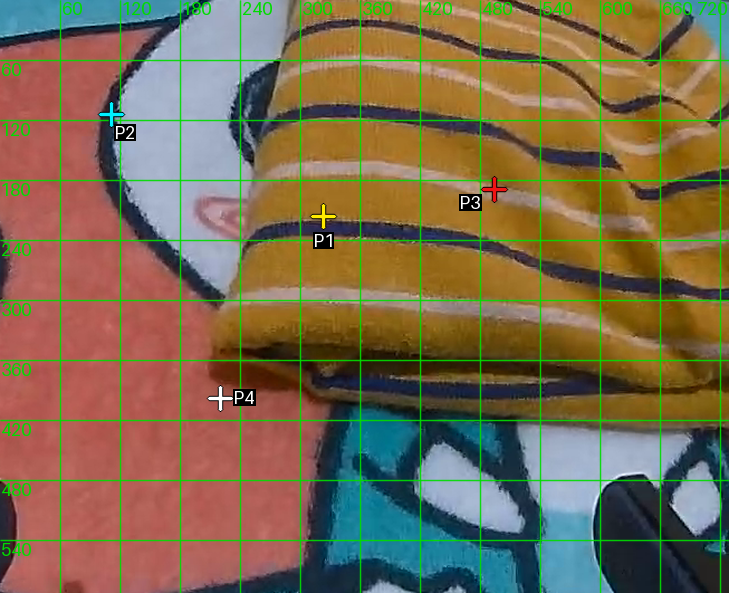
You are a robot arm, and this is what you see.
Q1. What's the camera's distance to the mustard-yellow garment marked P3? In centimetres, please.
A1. 21.7

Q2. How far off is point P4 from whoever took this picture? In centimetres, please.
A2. 21.6

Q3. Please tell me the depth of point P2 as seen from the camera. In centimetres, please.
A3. 27.1

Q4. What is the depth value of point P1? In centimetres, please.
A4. 20.4

